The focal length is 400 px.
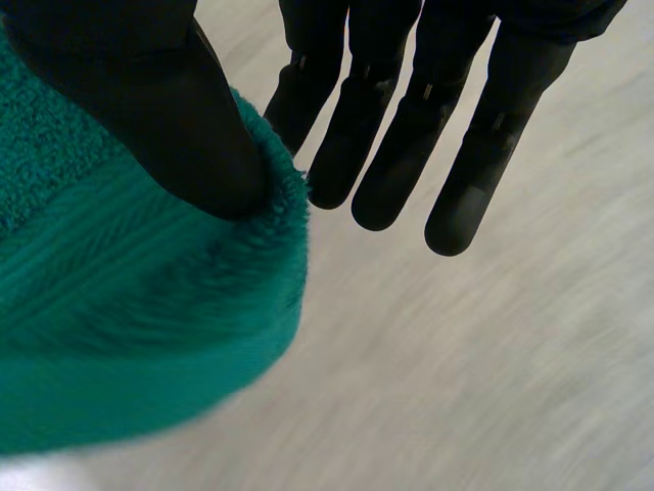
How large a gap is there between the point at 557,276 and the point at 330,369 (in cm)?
32.8

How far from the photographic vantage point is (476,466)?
0.507 metres

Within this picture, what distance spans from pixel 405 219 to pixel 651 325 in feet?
1.158

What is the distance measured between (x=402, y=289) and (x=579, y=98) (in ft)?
1.238

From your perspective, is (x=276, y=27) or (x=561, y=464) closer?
(x=561, y=464)

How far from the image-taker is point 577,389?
51.9cm

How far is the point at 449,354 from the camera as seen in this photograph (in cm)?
52.4

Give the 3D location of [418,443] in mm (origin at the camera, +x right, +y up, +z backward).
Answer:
(121, -256, -510)

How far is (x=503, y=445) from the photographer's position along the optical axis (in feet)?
1.674

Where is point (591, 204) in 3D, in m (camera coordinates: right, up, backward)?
(0.368, 0.052, -0.549)

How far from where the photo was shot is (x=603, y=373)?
1.708ft

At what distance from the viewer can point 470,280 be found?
0.537m

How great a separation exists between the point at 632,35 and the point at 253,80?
1.823ft

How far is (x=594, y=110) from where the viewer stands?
22.35 inches

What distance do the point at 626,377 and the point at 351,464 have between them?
37.6cm

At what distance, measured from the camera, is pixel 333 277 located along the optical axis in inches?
21.15

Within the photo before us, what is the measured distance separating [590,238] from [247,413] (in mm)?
514

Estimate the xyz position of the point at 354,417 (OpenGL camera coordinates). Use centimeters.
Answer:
(3.9, -22.5, -51.5)

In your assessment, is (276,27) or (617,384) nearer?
(617,384)

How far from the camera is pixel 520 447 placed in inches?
20.08
